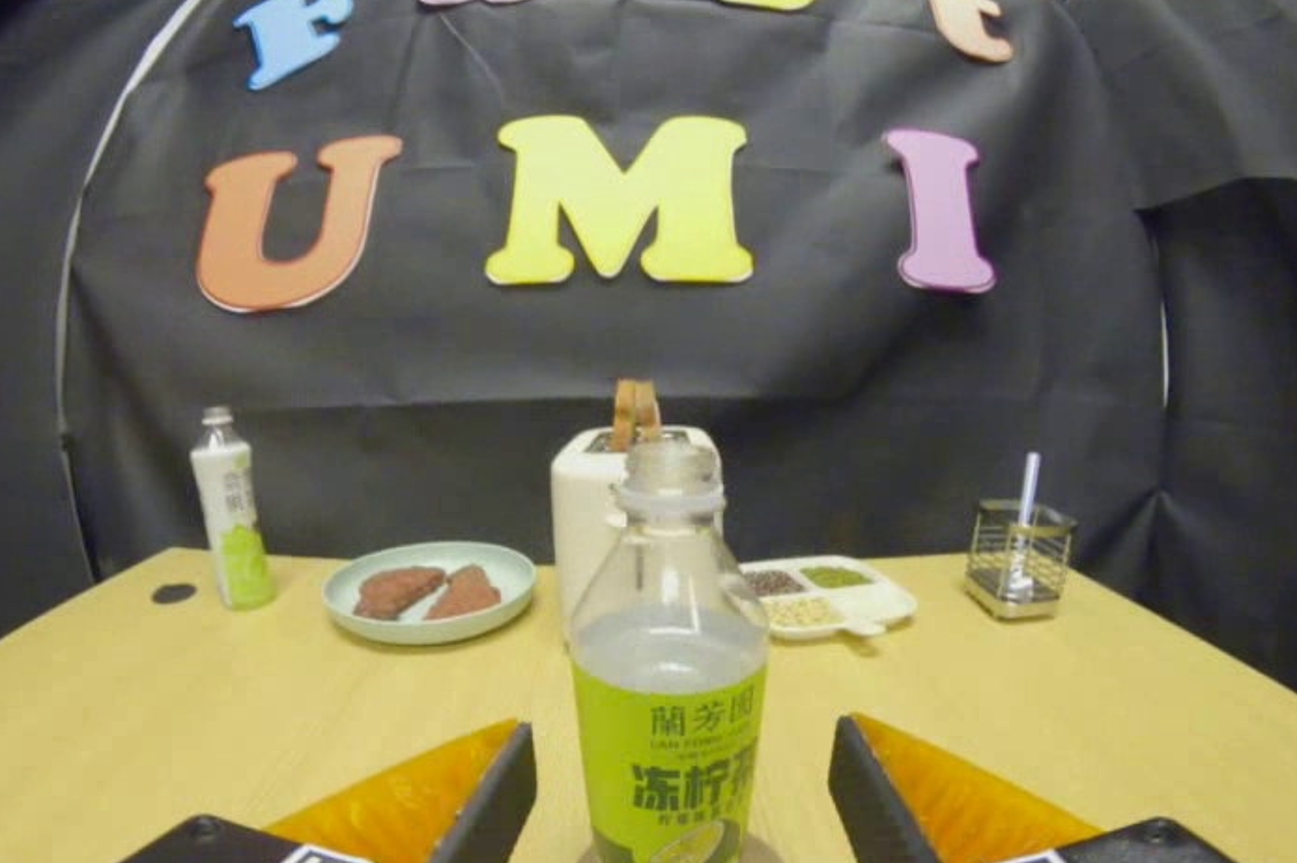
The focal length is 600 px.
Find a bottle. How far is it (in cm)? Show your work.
Pixel: (668, 615)
Endpoints: (574, 677), (763, 677)
Apparent size = 763 - 574 = 189 px
Actual size ~ 5.2 cm
Distance from the camera = focal length * actual size / apparent size = 600 * 5.2 / 189 = 16.5 cm
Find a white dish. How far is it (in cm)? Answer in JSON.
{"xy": [501, 563], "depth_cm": 56.3}
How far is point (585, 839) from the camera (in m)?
0.227
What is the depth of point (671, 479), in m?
0.163
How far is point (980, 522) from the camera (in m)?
0.515
